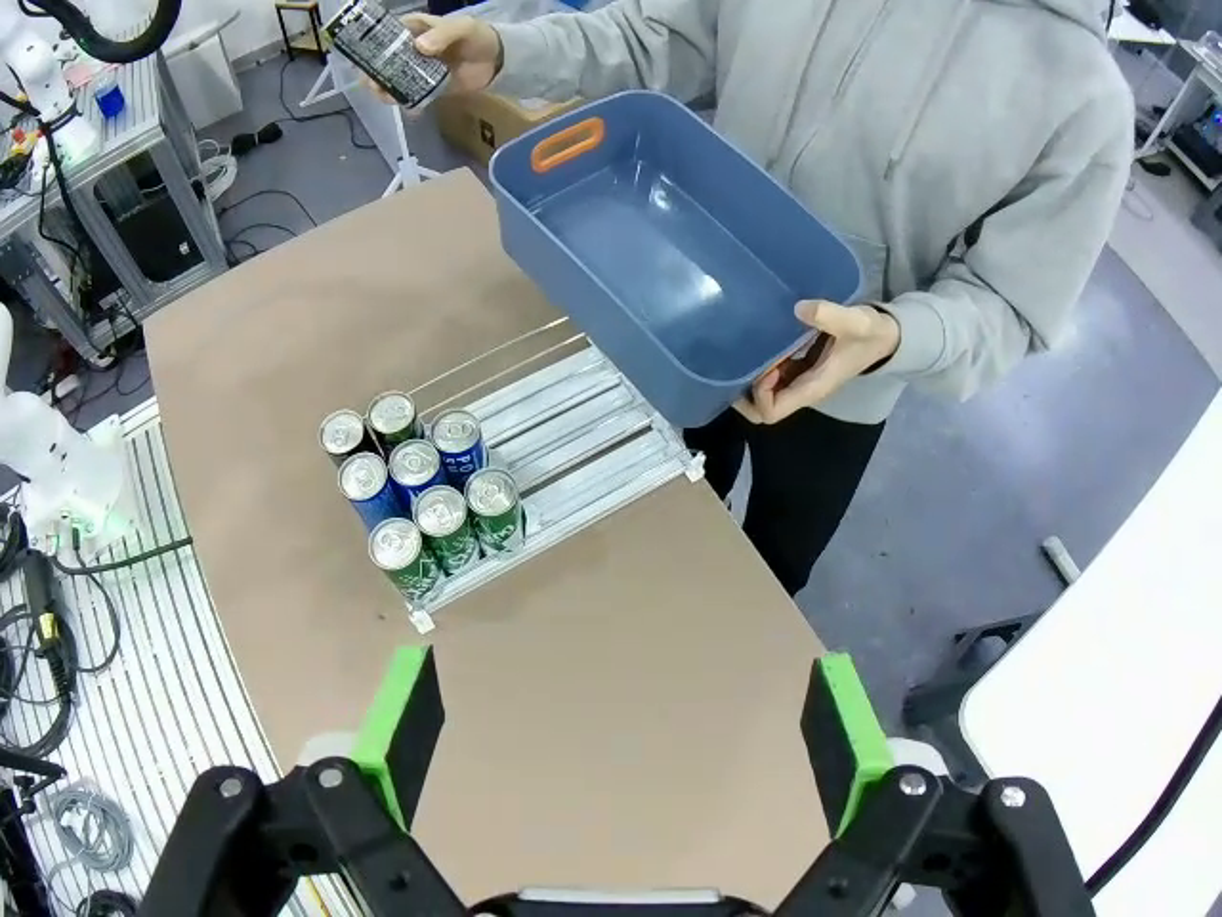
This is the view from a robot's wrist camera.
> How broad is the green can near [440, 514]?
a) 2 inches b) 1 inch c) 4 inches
a)
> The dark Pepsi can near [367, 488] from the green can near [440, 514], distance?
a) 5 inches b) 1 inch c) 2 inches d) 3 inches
d)
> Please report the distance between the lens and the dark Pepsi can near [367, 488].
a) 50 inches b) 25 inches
b)
